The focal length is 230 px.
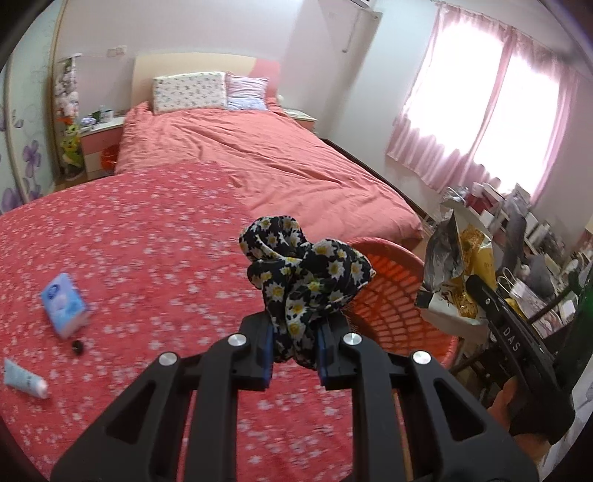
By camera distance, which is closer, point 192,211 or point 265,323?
point 265,323

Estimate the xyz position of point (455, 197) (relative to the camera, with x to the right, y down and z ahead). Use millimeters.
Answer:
(1352, -380, 1558)

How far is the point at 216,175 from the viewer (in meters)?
0.425

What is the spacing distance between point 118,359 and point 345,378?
0.729 ft

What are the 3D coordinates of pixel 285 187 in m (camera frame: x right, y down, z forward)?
(-0.044, -0.233, 0.949)

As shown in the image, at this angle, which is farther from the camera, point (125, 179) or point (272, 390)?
point (125, 179)

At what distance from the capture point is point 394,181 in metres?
2.410

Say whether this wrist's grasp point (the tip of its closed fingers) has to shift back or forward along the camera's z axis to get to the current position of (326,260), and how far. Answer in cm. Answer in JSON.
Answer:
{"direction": "back", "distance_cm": 3.6}

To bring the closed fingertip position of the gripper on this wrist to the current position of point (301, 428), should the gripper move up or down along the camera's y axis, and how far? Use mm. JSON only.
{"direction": "down", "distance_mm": 138}

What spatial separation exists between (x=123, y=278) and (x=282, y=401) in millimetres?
227

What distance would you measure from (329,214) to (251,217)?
550 millimetres

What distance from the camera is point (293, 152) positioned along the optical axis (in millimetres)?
1295

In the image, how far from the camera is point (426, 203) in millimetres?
2139

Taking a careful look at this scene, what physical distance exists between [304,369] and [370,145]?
9.231 feet

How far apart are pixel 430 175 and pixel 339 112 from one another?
1548mm

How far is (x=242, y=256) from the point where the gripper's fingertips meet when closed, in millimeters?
181

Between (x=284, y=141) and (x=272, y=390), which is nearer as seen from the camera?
(x=272, y=390)

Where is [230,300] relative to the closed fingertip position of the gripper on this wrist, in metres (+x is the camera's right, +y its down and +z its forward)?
(-0.073, 0.031, 0.114)

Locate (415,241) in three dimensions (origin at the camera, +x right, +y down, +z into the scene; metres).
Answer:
(0.706, -0.003, 1.210)

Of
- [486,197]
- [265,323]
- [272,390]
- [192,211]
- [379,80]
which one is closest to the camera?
[265,323]

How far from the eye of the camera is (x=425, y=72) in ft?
5.260

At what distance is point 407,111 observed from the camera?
1951mm

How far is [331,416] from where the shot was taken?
0.174m

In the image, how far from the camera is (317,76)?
2.213 metres

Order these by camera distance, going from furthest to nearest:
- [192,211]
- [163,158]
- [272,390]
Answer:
[163,158] > [192,211] > [272,390]

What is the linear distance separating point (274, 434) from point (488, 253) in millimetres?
266

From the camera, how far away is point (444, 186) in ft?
6.048
